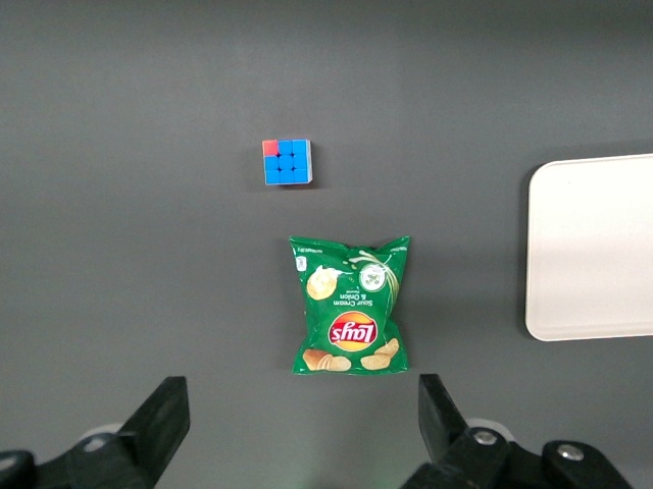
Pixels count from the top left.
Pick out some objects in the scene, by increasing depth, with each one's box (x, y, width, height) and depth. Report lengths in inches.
rubik's cube: [262, 140, 50, 45], 19.4 in
green chip bag: [290, 236, 120, 139], 20.9 in
white tray: [525, 154, 128, 187], 21.9 in

